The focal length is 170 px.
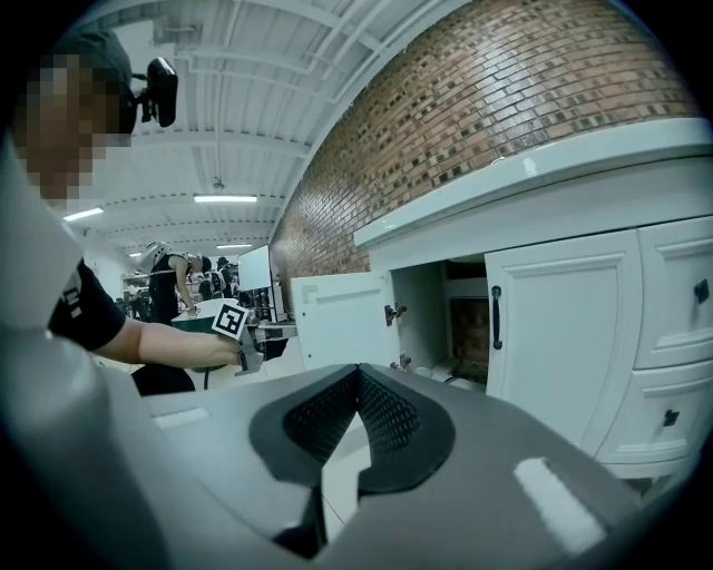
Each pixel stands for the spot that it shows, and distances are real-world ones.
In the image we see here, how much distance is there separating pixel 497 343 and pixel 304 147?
2.928 meters

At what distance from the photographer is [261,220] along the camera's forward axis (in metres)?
3.716

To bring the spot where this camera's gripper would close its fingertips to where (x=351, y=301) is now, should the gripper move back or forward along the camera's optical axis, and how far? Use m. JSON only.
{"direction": "forward", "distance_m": 0.315}

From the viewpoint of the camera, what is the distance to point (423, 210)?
335 mm

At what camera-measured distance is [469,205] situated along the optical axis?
26.8 centimetres

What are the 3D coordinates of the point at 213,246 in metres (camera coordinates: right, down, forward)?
(-3.870, -0.968, 3.640)

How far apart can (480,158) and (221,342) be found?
1089 mm

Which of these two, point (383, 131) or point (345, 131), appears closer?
point (383, 131)

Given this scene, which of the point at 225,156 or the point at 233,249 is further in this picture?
the point at 233,249

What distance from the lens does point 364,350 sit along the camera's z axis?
0.433 meters

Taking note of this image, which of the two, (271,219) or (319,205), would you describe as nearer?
(319,205)

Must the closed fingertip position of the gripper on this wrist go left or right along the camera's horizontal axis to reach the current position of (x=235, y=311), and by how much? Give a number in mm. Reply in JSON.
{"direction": "left", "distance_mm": 248}

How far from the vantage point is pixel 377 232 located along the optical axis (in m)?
0.460

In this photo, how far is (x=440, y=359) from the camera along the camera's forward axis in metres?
0.703

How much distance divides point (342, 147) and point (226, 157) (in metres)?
1.995

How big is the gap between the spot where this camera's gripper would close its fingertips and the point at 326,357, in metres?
0.292

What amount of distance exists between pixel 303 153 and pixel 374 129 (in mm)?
1558

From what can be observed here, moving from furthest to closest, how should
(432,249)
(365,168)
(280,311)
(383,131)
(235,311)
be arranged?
(280,311) → (365,168) → (383,131) → (432,249) → (235,311)

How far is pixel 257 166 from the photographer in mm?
2183

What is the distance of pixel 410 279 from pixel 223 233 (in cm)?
474.7

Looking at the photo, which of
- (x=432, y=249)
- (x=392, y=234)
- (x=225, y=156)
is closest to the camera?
(x=432, y=249)

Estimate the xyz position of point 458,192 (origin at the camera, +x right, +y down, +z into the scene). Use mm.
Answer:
(191, -173, 270)

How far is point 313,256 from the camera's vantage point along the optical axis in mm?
2104

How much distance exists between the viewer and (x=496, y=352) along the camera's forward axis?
25.7 centimetres

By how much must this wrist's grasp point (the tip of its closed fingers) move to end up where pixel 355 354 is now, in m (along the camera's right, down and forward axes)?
(0.001, 0.132, 0.307)

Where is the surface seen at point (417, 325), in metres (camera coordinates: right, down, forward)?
(0.217, 0.158, 0.589)

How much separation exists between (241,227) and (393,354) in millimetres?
4589
